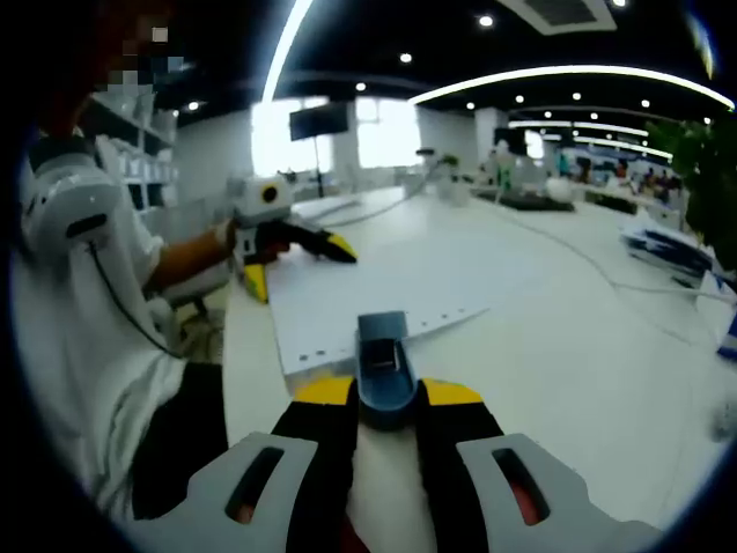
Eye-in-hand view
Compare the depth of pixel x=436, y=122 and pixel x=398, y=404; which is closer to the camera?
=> Pixel x=398, y=404.
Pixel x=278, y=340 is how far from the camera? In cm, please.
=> Approximately 17.5 cm.
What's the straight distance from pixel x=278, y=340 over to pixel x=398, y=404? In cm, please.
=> Approximately 11.5 cm.
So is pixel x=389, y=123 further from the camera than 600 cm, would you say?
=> Nope.
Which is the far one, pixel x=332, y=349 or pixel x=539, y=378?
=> Pixel x=332, y=349.
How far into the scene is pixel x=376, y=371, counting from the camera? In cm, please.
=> Approximately 11.4 cm.
